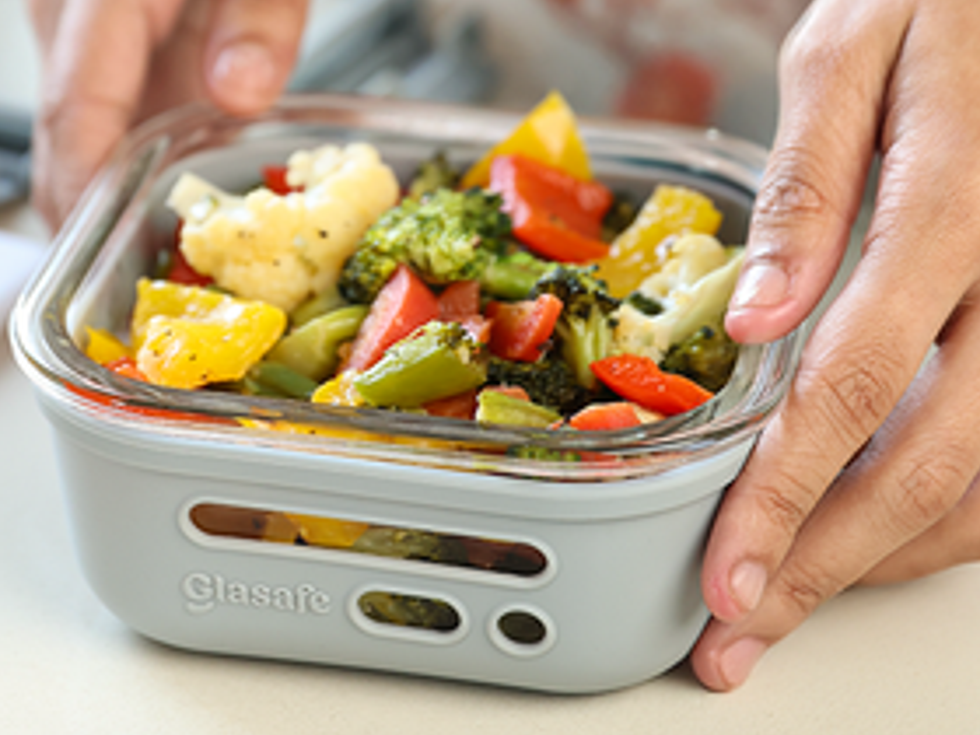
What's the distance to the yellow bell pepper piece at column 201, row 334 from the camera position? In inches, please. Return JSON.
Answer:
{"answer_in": 21.4}
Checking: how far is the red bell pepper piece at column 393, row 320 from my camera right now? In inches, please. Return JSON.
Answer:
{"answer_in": 21.7}
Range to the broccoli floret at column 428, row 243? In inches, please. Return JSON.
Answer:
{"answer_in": 22.3}
